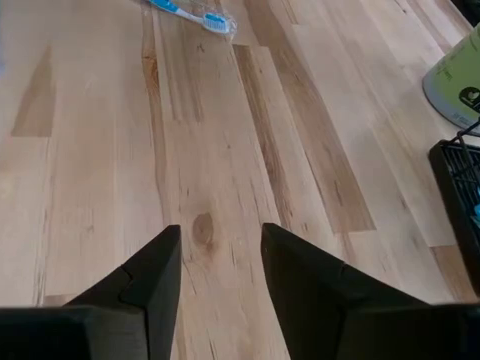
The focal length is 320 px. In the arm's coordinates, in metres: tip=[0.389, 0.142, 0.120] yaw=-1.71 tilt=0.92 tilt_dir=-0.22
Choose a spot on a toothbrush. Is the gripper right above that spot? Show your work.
Toothbrush: pixel (214, 23)
Spot straight below the gripper: (189, 308)
Offset right in the picture ≈ 0.022 m
Offset up in the picture ≈ 0.315 m
Picture right, in the arm's axes = (cos(yaw), sin(yaw)) = (cos(-1.71), sin(-1.71)) = (-0.139, -0.990)
Picture up, in the arm's axes = (-sin(yaw), cos(yaw)) = (0.990, -0.139)
Move = offset right × picture right + offset up × picture up = 0.022 × (-0.139, -0.990) + 0.315 × (0.990, -0.139) = (0.309, -0.066) m
New position = tip + move = (0.389, 0.142) + (0.309, -0.066) = (0.698, 0.076) m
Distance to move = √(0.309² + (-0.066)²) = 0.316 m
Lined up (within 0.02 m)? 0.316 ≥ 0.02, so no
